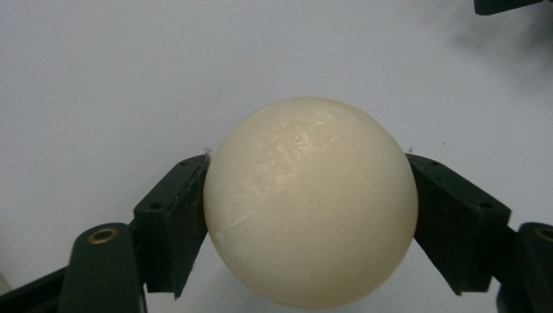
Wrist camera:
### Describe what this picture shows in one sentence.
A cream-coloured ball sits between two black gripper fingers above a plain pale surface.

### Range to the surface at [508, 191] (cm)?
17.8 cm

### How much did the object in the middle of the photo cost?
The photo can't tell us its price.

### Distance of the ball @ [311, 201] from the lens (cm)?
7.2 cm

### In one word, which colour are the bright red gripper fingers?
Black

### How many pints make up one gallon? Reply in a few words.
Eight pints

